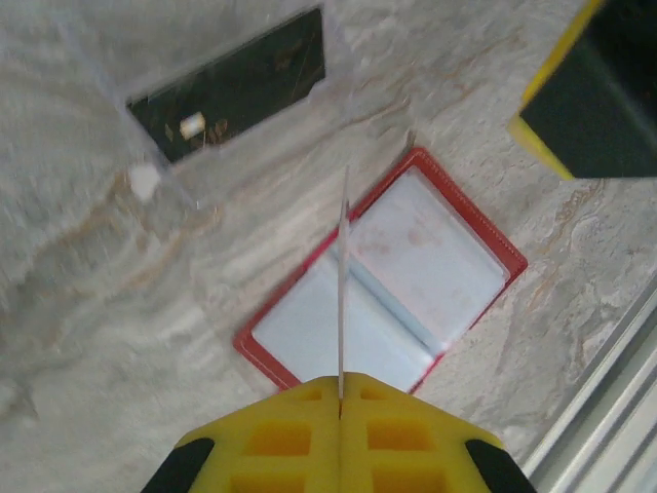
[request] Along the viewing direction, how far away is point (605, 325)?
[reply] The camera is 11.0 in from point (605, 325).
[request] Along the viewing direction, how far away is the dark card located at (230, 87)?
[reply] The camera is 7.1 in from the dark card located at (230, 87).
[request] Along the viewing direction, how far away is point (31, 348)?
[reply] The camera is 8.0 in from point (31, 348).
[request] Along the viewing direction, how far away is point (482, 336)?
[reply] The camera is 10.2 in from point (482, 336).
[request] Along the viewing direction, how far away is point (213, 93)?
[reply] The camera is 7.0 in from point (213, 93).
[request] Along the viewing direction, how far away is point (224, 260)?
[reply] The camera is 8.8 in from point (224, 260).
